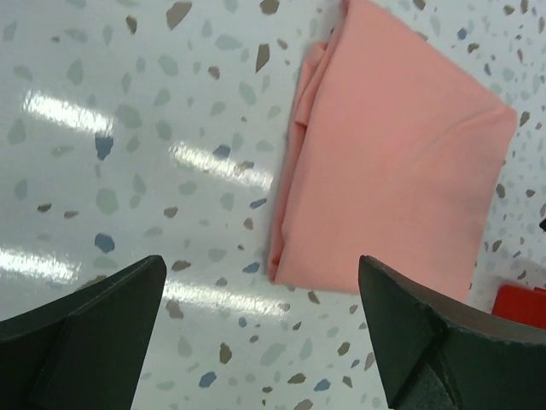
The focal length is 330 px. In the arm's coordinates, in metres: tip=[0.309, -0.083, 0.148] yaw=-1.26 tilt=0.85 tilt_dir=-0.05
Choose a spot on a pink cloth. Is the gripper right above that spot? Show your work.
Pink cloth: at (398, 141)
Where the gripper would land: (203, 228)
Error right in the image ≈ 0.190 m
Error up in the image ≈ 0.080 m
Image right, in the arm's axes = (cos(yaw), sin(yaw)) = (cos(-1.26), sin(-1.26)) = (0.306, -0.952)
Image up, in the arm's axes = (-sin(yaw), cos(yaw)) = (0.952, 0.306)
Move = error right × image right + error up × image up = 0.190 × (0.306, -0.952) + 0.080 × (0.952, 0.306) = (0.134, -0.156) m
New position = tip + move = (0.309, -0.083) + (0.134, -0.156) = (0.443, -0.239) m
Length of the move = √(0.134² + (-0.156)²) = 0.206 m
Lined up (within 0.02 m)? 0.206 ≥ 0.02, so no
